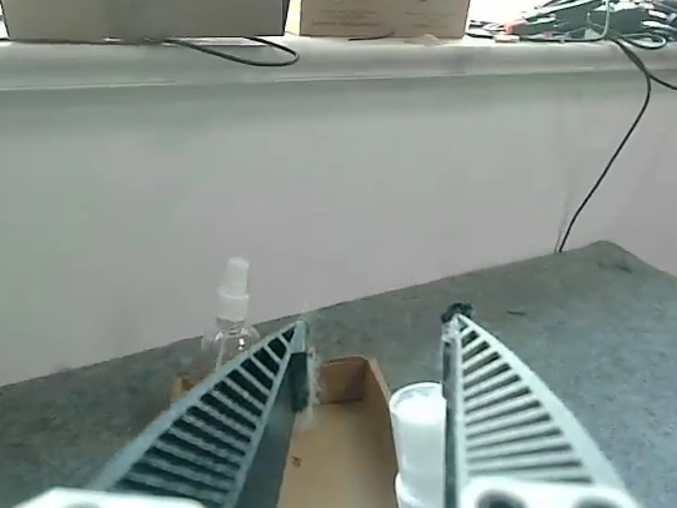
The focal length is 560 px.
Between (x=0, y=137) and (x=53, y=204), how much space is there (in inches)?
2.34

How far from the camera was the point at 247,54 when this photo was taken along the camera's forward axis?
1.354 feet

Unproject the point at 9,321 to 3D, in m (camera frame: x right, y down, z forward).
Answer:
(-0.264, 0.054, 0.450)

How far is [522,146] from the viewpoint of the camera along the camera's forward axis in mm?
636

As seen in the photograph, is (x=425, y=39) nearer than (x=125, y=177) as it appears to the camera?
No

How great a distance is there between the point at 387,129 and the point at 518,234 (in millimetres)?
242

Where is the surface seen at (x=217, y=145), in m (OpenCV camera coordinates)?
(-0.102, -0.092, 0.476)

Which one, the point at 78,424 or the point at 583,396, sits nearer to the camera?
the point at 78,424

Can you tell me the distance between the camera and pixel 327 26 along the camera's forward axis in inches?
19.85

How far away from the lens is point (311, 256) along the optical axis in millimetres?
562

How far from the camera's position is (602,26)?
24.67 inches

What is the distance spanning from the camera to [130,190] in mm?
456

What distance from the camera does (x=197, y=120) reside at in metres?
0.460

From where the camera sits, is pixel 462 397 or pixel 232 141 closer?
pixel 462 397

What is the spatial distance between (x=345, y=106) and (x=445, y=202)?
6.64 inches

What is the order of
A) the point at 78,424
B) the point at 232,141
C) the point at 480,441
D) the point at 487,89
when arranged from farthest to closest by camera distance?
1. the point at 487,89
2. the point at 232,141
3. the point at 78,424
4. the point at 480,441

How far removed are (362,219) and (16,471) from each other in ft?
1.183

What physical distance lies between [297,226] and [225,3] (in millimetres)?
220

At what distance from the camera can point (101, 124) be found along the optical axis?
0.427 meters

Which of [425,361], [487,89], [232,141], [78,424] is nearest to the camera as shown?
[78,424]

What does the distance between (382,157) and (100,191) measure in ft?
0.858

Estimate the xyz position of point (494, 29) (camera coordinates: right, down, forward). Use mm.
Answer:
(170, -246, 620)

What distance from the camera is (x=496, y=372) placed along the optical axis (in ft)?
0.347
